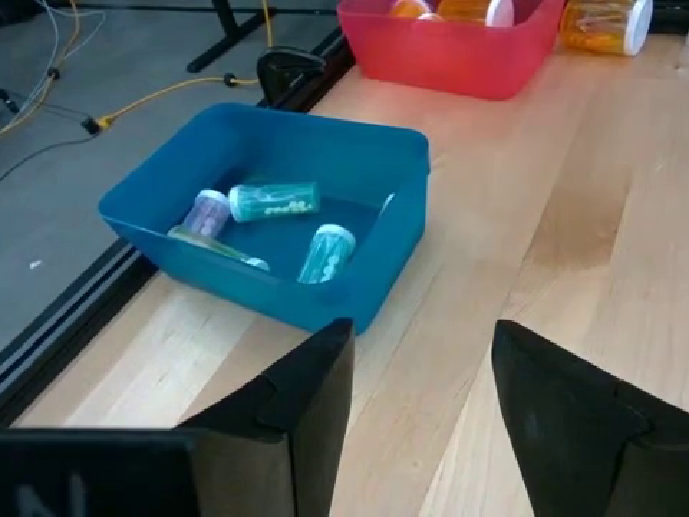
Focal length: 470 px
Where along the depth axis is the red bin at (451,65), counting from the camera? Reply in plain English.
Its depth is about 40.9 cm.
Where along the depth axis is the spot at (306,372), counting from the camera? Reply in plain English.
Its depth is about 7.8 cm.
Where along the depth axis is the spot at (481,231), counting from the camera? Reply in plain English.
Its depth is about 30.8 cm.
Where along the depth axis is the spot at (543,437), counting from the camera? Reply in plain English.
Its depth is about 7.7 cm.
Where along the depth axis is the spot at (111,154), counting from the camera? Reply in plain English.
Its depth is about 233.2 cm.
